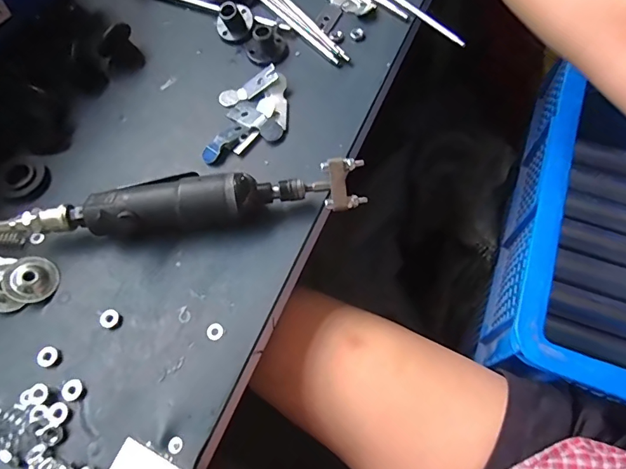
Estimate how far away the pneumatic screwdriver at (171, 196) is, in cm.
36.2
